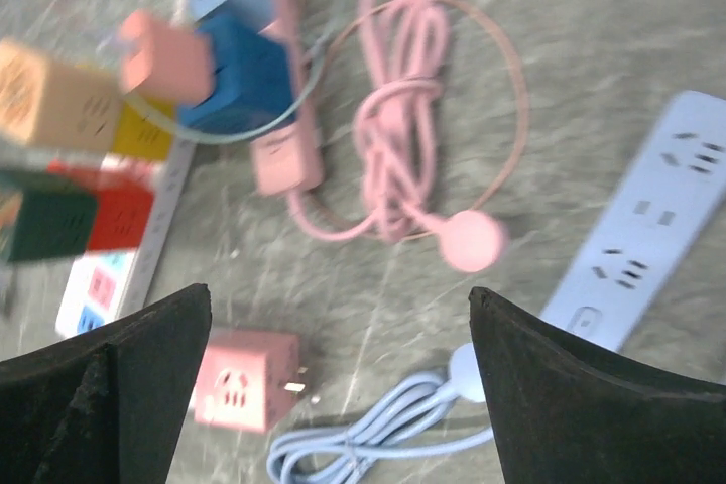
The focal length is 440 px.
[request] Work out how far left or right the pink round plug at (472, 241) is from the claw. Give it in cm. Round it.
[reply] right 7 cm
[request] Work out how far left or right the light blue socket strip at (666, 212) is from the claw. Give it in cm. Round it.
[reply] right 17 cm
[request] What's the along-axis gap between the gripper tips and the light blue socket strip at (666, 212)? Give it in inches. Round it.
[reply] about 3 in
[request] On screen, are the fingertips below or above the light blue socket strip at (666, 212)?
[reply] below
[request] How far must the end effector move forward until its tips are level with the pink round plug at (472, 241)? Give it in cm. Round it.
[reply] about 8 cm
